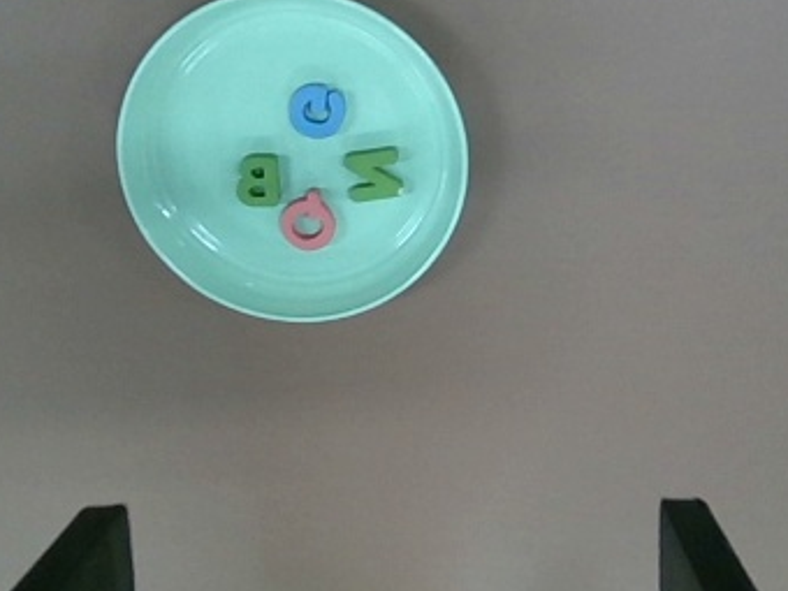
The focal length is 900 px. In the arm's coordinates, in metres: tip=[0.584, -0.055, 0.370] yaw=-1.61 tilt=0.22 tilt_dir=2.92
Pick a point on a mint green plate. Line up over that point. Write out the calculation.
Mint green plate: pixel (214, 147)
Spot straight below the gripper: (453, 94)
Offset right in the image ≈ -0.142 m
Offset up in the image ≈ -0.035 m
Image right, in the arm's axes = (cos(yaw), sin(yaw)) = (cos(-1.61), sin(-1.61)) = (-0.039, -0.999)
Image up, in the arm's axes = (-sin(yaw), cos(yaw)) = (0.999, -0.039)
Move = offset right * image right + offset up * image up = -0.142 * (-0.039, -0.999) + (-0.035) * (0.999, -0.039) = (-0.029, 0.143) m
New position = tip + move = (0.584, -0.055) + (-0.029, 0.143) = (0.555, 0.088) m
Distance to move = sqrt((-0.029)^2 + 0.143^2) = 0.146 m
Lined up to begin with (within 0.02 m)? 0.146 >= 0.02, so no
